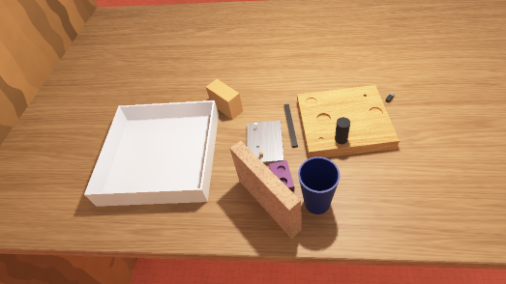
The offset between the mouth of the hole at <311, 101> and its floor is 0.3 cm.
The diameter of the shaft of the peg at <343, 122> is 2.7 cm.
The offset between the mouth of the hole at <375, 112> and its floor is 0.5 cm.
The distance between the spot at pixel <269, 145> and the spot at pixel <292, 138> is 5.5 cm.
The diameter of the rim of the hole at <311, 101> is 2.8 cm.
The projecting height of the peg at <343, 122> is 5.6 cm.
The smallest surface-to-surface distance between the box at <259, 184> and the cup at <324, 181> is 2.5 cm.
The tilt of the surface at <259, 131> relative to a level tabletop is 2 deg.
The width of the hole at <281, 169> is 1.7 cm.
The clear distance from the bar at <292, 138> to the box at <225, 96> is 10.1 cm.
